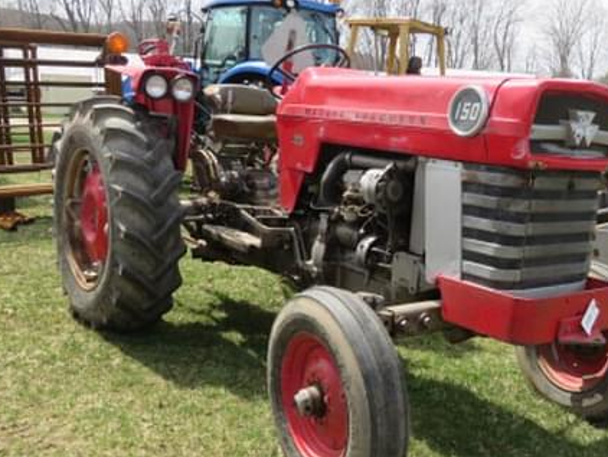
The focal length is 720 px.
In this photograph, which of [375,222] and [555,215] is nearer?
[555,215]

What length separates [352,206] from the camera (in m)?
3.13

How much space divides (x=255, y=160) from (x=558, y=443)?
8.37 ft

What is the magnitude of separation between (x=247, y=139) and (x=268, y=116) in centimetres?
31

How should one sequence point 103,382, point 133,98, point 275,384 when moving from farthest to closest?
1. point 133,98
2. point 103,382
3. point 275,384

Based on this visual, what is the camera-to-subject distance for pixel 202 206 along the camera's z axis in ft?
14.2

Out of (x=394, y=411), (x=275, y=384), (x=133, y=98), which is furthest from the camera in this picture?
(x=133, y=98)

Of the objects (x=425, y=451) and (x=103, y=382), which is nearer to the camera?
(x=425, y=451)

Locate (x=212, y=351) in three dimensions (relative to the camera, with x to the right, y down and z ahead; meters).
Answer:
(-0.49, 0.67, 4.01)

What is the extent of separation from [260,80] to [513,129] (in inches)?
247

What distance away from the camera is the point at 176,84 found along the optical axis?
4137mm

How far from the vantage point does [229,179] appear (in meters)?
4.34

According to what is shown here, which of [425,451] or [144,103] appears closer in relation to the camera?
[425,451]

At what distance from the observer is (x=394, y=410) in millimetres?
2332

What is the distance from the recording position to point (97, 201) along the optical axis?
4.24 metres

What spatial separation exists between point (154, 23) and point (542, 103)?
163 feet

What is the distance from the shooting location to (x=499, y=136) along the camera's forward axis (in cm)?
237

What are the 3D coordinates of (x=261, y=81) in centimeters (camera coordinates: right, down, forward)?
(-47, -166, 832)

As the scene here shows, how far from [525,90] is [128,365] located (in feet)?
8.08

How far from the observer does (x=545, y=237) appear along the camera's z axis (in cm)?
252

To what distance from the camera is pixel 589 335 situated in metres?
2.59

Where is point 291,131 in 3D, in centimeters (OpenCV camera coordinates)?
(-5, -47, 353)

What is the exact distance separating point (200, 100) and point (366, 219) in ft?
7.30
